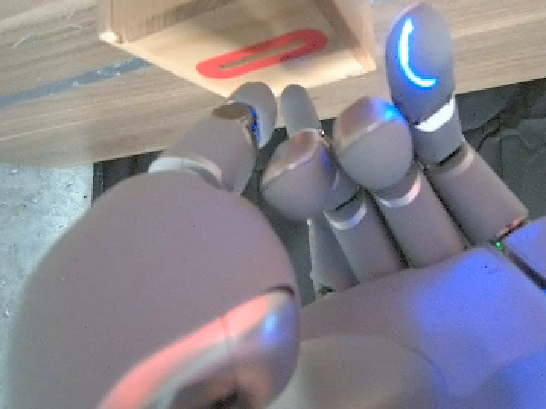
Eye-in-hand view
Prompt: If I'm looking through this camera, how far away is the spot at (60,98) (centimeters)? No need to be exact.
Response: 43 cm

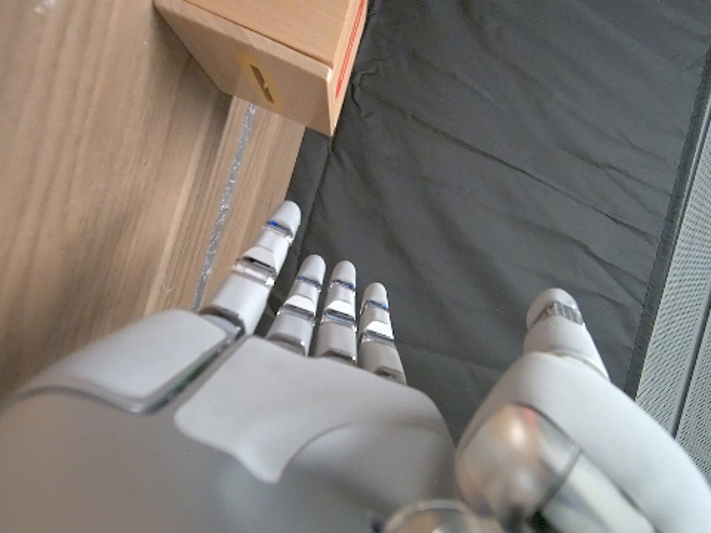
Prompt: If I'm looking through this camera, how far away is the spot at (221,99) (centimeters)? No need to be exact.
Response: 26 cm

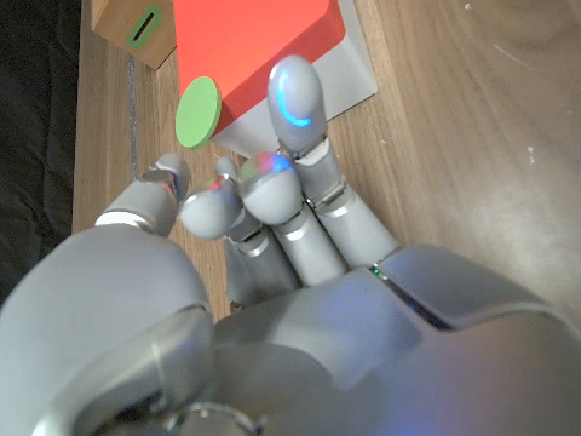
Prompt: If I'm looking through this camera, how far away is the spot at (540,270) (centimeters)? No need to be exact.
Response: 15 cm

